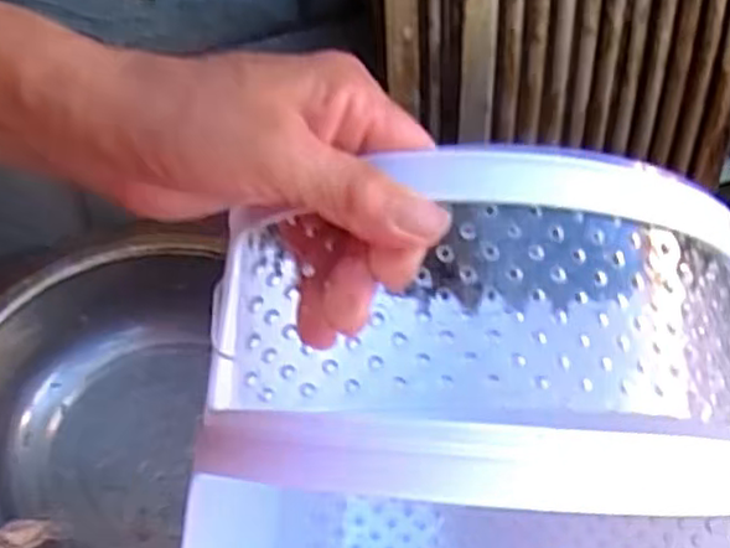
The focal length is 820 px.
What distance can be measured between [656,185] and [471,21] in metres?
0.371

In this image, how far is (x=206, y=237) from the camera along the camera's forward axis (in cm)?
74.0

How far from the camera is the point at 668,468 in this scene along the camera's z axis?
0.276 metres

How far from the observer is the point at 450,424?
0.882 feet

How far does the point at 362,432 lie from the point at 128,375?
19.19 inches

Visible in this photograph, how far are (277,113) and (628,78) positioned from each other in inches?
19.35

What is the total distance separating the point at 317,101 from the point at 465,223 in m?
0.067

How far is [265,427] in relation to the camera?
0.300 m

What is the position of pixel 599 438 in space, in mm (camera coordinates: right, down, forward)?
(79, 55, 270)

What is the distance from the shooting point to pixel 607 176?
29.5 cm

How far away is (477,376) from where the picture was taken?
0.899 ft

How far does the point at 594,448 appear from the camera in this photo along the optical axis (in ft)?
0.882

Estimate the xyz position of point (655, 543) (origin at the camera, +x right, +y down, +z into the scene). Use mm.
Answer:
(151, 140, 418)

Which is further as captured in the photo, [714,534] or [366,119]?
[714,534]

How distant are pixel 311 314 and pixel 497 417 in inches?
3.16

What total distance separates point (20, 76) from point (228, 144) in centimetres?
7.4

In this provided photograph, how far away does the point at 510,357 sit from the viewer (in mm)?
276

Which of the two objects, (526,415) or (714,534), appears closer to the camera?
(526,415)

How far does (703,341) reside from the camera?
0.301m

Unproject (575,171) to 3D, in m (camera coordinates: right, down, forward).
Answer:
(0.076, -0.037, 0.291)
